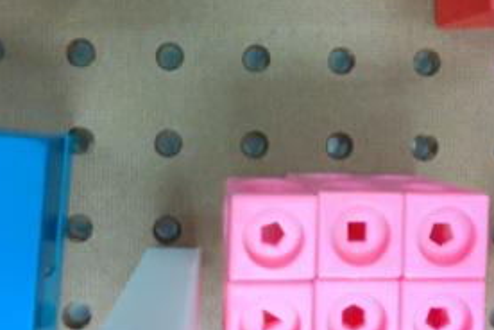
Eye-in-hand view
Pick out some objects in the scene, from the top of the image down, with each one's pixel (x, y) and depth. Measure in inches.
1. pink cube block: [396, 183], 5.6 in
2. pink cube block: [408, 183], 5.7 in
3. pink cube block: [360, 217], 4.9 in
4. pink cube block: [271, 225], 4.9 in
5. pink cube block: [446, 226], 5.0 in

